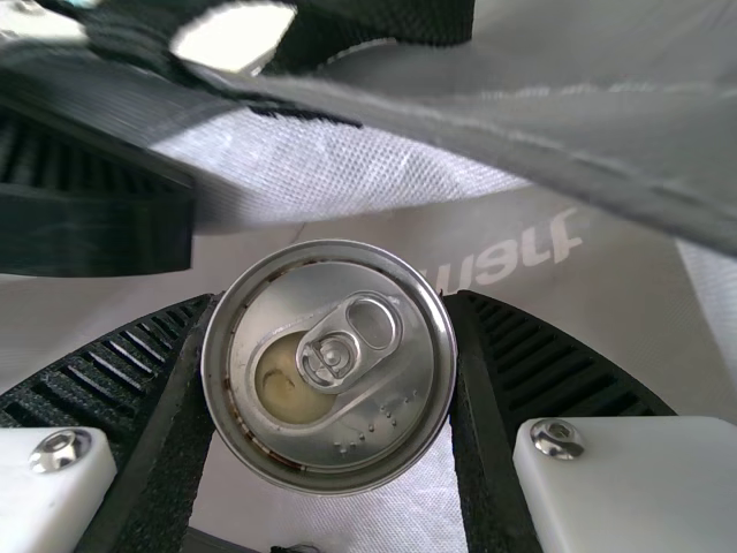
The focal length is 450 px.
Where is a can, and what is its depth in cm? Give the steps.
Location: (328, 351)
Opposite edges: (328, 240), (328, 494)
Apparent size = 494 - 240 = 254 px
Actual size ≈ 5.3 cm
Distance from the camera = focal length * actual size / apparent size = 450 * 5.3 / 254 = 9.4 cm
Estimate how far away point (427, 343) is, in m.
0.097
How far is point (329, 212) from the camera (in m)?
0.116
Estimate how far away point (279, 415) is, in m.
0.095
